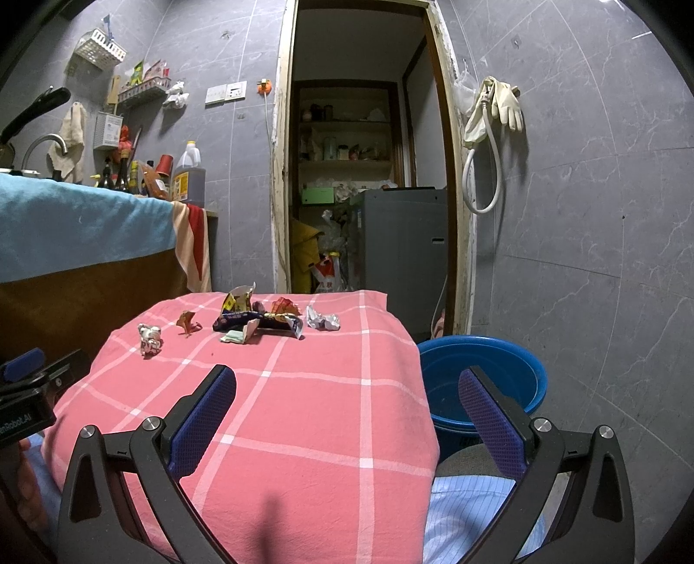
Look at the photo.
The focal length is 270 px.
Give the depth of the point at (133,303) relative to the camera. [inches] 16.1 in
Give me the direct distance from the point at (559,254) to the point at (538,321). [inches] 9.2 in
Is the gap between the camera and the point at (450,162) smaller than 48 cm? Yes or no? no
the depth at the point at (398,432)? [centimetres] 19.7 cm
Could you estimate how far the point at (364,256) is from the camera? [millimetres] 1329 mm
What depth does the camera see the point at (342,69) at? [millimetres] 1720 mm
